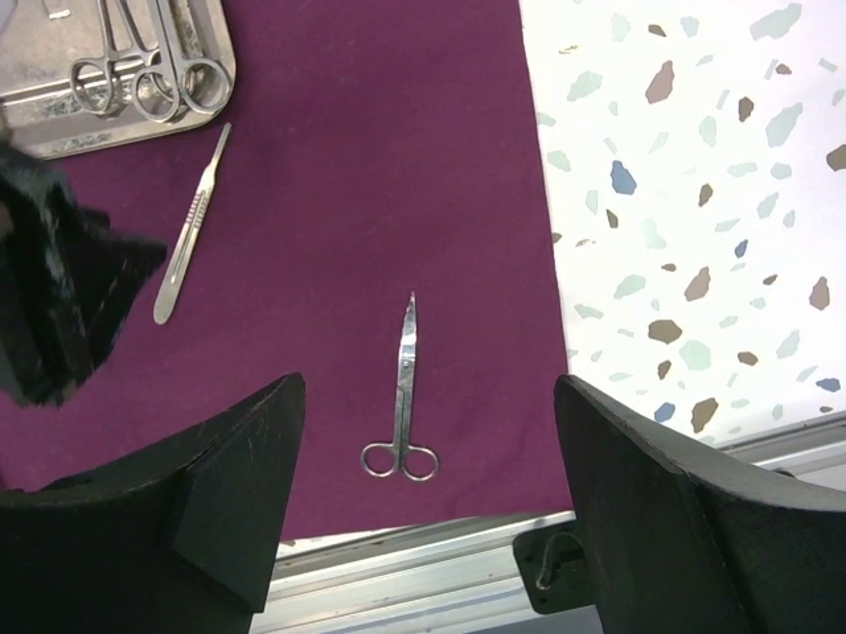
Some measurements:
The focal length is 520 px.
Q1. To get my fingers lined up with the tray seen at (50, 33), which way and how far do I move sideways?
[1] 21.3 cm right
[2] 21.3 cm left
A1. 2

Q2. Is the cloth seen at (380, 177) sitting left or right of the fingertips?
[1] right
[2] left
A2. 2

